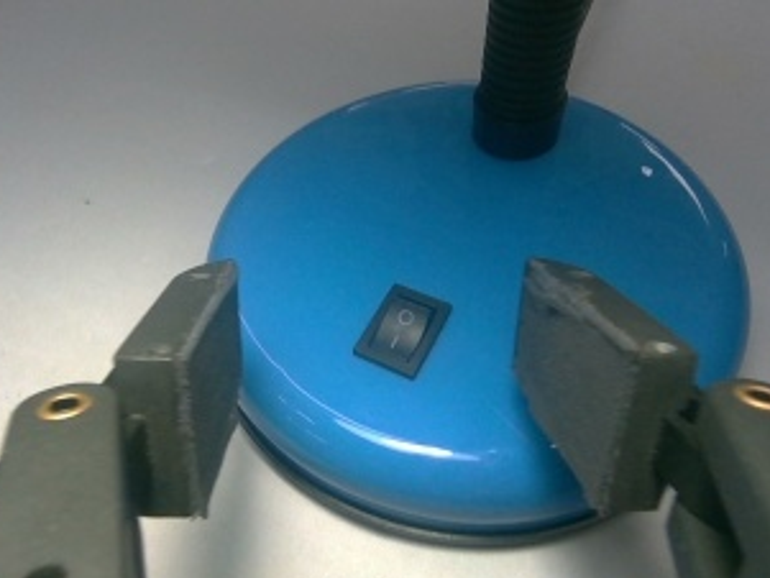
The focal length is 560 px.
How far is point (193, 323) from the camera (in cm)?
7.9
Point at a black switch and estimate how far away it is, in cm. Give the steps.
Position in the image: (397, 338)
Edge pixels: (375, 315), (431, 345)
Size in pixels = sqrt((431 - 375)^2 + (345 - 315)^2) = 64 px
Actual size: about 1.4 cm
Depth = focal length * actual size / size in pixels = 560 * 1.4 / 64 = 12.2 cm
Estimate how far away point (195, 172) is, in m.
0.198
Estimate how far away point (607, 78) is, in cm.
20.5
